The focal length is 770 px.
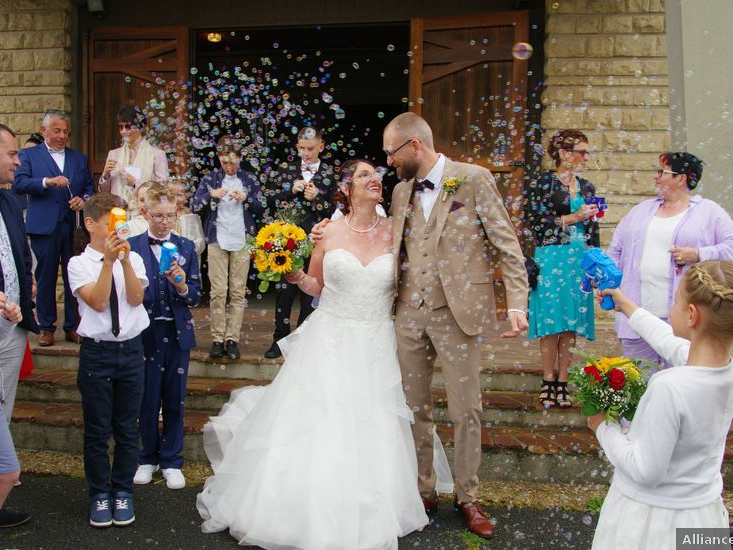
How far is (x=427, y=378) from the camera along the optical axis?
4.40m

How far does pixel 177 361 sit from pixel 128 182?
93.6 inches

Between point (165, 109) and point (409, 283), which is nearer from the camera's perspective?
point (409, 283)

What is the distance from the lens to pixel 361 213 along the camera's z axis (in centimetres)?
456

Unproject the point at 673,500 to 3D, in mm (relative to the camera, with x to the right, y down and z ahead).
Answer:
(1048, 771, 2686)

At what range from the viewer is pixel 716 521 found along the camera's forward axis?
273 centimetres

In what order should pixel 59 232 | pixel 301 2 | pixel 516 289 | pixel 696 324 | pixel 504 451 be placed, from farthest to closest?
pixel 301 2 → pixel 59 232 → pixel 504 451 → pixel 516 289 → pixel 696 324

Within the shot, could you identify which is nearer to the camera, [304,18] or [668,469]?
[668,469]

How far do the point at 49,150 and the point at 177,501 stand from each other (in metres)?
3.47

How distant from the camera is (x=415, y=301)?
169 inches

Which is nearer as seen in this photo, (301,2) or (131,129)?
(131,129)

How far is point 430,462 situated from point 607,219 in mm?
4626

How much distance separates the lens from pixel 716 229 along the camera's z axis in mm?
4899

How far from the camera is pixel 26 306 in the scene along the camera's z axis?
13.8 feet

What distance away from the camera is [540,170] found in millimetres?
8417

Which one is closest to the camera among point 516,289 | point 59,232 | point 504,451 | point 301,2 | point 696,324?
point 696,324

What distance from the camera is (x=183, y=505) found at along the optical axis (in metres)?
4.57

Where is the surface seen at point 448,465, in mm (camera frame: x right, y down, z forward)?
(506, 1178, 4805)

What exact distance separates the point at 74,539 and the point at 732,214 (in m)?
5.51

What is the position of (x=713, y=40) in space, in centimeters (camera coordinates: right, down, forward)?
(252, -170, 572)

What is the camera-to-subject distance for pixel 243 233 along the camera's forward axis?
6425 mm

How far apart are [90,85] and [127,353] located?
559 centimetres

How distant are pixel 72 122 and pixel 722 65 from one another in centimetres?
678
